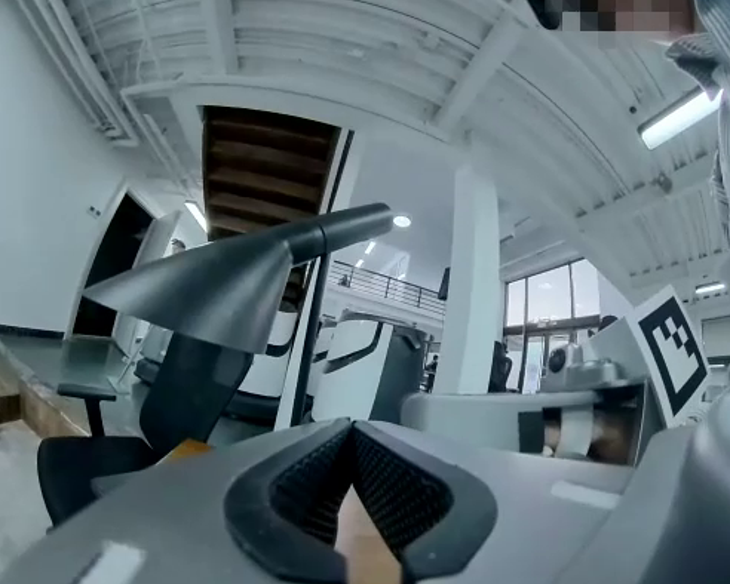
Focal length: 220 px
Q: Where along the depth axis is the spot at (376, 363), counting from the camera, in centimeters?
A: 147.8 centimeters
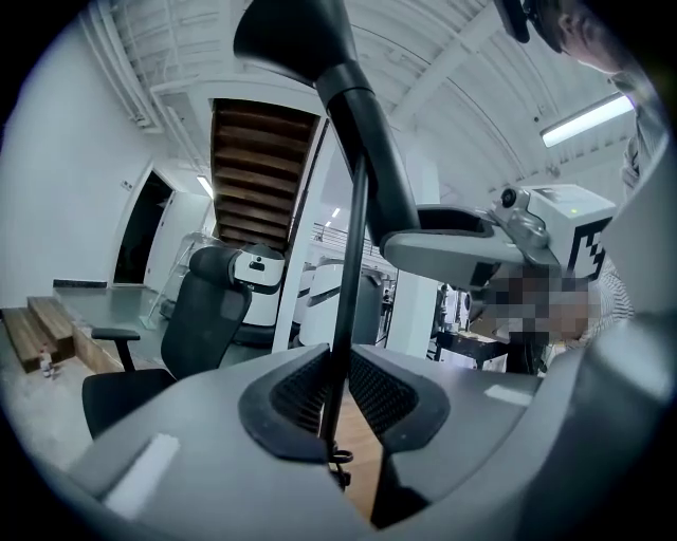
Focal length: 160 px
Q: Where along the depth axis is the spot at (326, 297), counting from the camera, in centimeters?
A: 139.3 centimeters
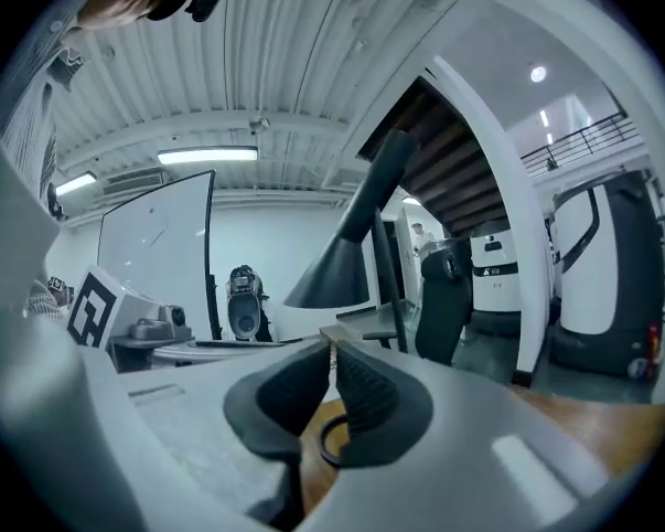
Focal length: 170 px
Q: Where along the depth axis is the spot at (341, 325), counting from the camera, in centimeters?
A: 297.6 centimeters
